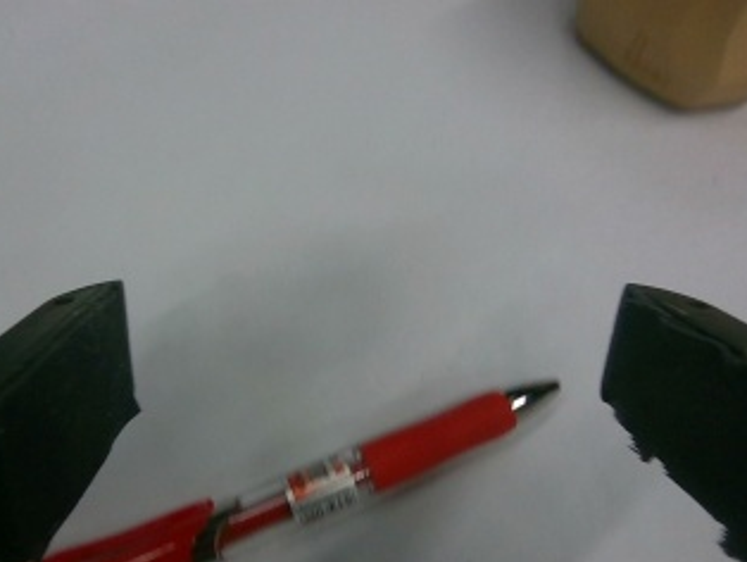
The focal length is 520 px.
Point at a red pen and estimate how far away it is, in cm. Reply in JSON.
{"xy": [184, 541], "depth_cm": 11.6}
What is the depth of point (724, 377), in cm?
6.8
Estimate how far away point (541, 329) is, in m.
0.15
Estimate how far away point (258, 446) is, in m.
0.13
